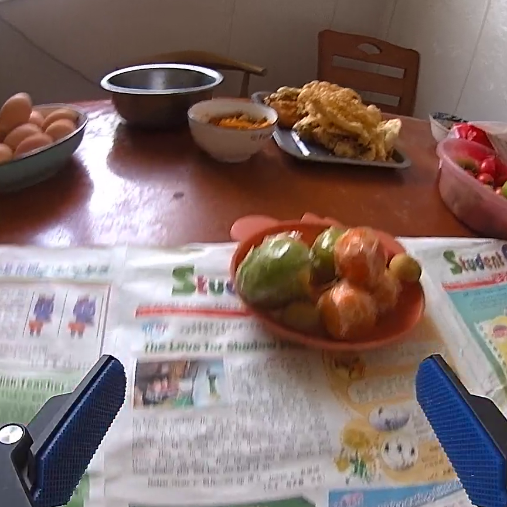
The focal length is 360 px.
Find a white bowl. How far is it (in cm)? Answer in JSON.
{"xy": [231, 146], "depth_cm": 41.3}
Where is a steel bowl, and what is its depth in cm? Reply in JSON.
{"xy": [153, 95], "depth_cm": 42.7}
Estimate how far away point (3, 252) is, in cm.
26.1
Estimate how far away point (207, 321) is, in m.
0.255
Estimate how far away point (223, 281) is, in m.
0.286
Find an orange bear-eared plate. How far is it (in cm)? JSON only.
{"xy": [391, 328], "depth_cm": 26.0}
